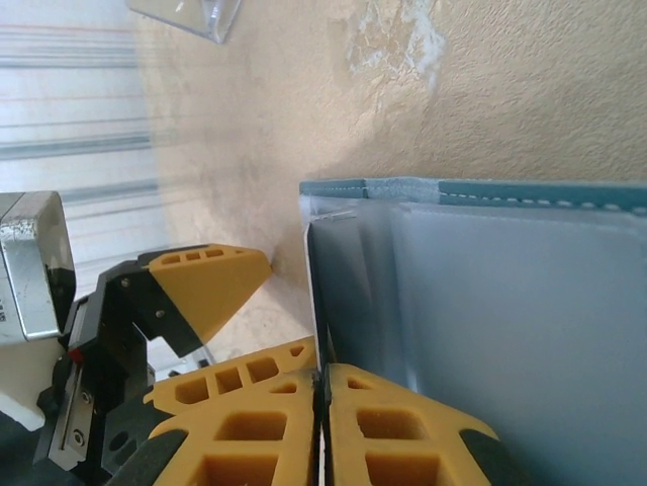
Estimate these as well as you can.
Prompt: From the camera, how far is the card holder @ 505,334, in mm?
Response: 87

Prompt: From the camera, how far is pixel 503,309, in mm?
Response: 87

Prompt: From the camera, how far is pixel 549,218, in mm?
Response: 76

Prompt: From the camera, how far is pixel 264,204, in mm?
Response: 220

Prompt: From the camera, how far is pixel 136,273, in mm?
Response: 206

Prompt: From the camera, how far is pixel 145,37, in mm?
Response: 432

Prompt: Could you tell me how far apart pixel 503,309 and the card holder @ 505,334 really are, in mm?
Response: 6

